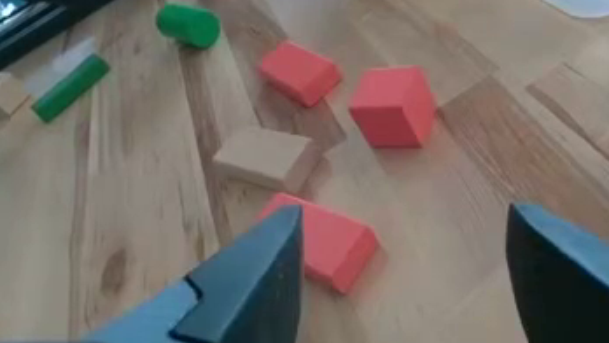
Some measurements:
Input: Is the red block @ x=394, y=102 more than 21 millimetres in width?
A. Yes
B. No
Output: A.
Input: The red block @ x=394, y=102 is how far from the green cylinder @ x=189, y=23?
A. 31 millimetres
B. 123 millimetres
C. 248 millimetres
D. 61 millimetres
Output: C.
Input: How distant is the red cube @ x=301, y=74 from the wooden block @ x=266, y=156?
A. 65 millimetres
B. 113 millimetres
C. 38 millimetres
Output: A.
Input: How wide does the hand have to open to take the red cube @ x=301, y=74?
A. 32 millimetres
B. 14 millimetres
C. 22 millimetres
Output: A.
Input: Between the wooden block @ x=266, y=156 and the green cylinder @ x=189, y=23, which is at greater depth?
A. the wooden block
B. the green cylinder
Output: B.
